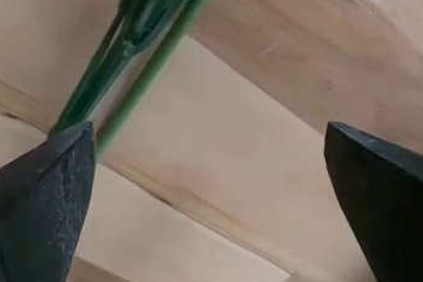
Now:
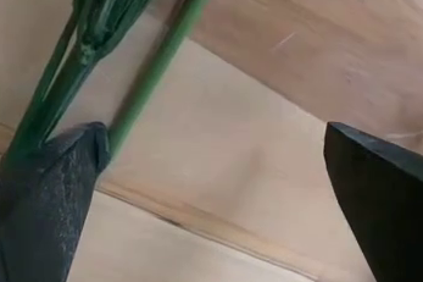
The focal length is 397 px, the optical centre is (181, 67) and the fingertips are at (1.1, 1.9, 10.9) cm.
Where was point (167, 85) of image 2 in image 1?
[168, 76]
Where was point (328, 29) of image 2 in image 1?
[313, 40]
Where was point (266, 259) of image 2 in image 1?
[248, 247]
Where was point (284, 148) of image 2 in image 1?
[269, 144]
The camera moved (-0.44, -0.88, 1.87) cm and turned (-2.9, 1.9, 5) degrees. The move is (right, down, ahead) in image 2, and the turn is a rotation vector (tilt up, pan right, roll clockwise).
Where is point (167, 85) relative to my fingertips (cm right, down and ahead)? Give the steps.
Same point in image 1: (168, 76)
Lens distortion: small
Corrected for the turn = (168, 76) rotated by (2.9, -1.9, -5) degrees = (155, 58)
Disparity in y = 58 − 85 = -27 px
Pixels from centre = 58 − 67 = -9 px
Depth = (focal length × move down − pixels from centre × move ahead) ÷ disparity = (397 × (-0.88) − (-9) × 1.87) ÷ (-27) = (-349.36 − (-16.83)) ÷ (-27) = -332.53 ÷ (-27) = 12.3 cm
Right of the camera = (x − centre x) × depth ÷ focal length = (167 − 181) × 12.3 ÷ 397 = -0.4 cm
Down from the camera = (y − centre y) × depth ÷ focal length = (85 − 67) × 12.3 ÷ 397 = 0.6 cm
Offset = (right, down, depth) − fingertips = (-0.4, 0.6, 12.3) − (1.1, 1.9, 10.9) = (-1.5, -1.3, 1.4) cm
Would closing now pinch that exact spot? no
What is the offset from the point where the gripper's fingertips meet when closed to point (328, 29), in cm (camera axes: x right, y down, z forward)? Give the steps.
Same point in image 1: (313, 40)
Lens distortion: small
Corrected for the turn = (313, 40) rotated by (2.9, -1.9, -5) degrees = (296, 9)
Disparity in x = 296 − 328 = -32 px
Pixels from centre = 296 − 181 = 115 px
Depth = (focal length × move right − pixels from centre × move ahead) ÷ disparity = (397 × (-0.44) − 115 × 1.87) ÷ (-32) = (-174.68 − 215.05) ÷ (-32) = -389.73 ÷ (-32) = 12.2 cm
Right of the camera = (x − centre x) × depth ÷ focal length = (328 − 181) × 12.2 ÷ 397 = 4.5 cm
Down from the camera = (y − centre y) × depth ÷ focal length = (29 − 67) × 12.2 ÷ 397 = -1.2 cm
Offset = (right, down, depth) − fingertips = (4.5, -1.2, 12.2) − (1.1, 1.9, 10.9) = (3.4, -3.1, 1.3) cm
Would closing now pinch that exact spot? no
